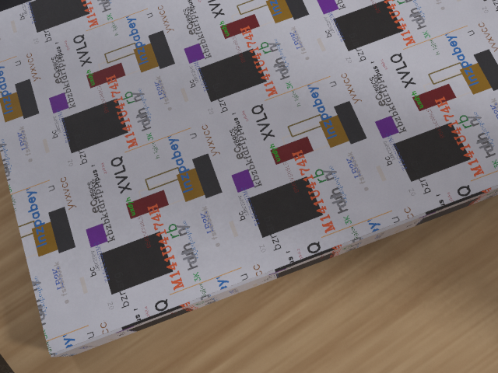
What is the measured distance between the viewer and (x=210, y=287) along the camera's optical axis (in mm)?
204

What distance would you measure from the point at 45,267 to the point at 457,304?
0.528ft

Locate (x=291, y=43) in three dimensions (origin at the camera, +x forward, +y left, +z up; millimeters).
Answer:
(230, -18, 60)

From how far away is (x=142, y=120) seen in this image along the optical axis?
22.6 centimetres

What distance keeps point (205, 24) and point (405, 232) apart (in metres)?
0.12

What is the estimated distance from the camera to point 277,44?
0.756 feet

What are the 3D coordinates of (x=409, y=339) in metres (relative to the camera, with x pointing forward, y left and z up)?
(0.213, -0.063, -0.060)

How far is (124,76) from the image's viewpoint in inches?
9.13

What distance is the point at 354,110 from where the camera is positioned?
21.9 centimetres

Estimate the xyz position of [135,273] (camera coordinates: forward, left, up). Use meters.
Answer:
(0.208, 0.043, -0.033)

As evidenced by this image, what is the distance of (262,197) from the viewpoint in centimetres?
21.2

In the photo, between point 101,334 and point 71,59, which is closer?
point 101,334

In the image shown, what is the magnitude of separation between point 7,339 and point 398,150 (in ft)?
0.58

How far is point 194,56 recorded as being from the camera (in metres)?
0.23

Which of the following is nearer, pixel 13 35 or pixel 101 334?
pixel 101 334

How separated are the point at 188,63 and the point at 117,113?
37 mm

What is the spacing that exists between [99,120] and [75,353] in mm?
94

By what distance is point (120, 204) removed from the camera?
0.22 m

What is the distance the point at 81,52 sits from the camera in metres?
0.24

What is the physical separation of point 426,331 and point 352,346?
30 mm

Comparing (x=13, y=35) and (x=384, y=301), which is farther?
(x=13, y=35)
